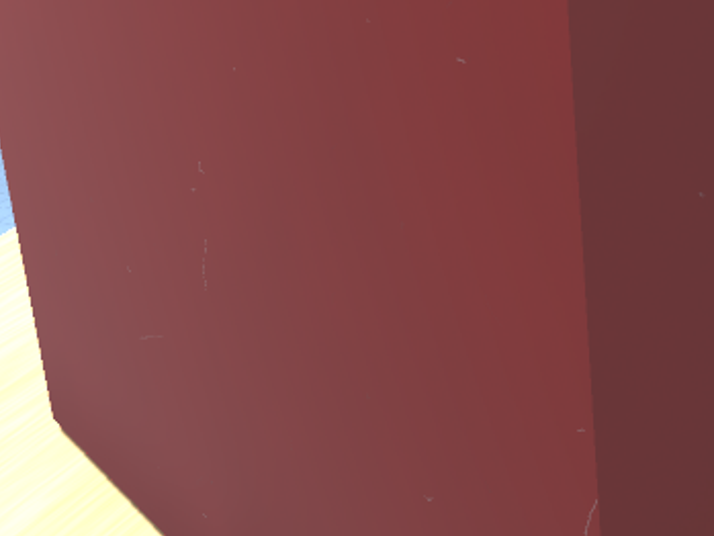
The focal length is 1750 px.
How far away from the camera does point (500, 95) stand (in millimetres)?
259

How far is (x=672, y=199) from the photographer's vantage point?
0.255m

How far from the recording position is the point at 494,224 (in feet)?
0.890

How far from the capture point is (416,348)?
1.012ft

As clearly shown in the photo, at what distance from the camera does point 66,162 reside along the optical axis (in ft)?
1.531
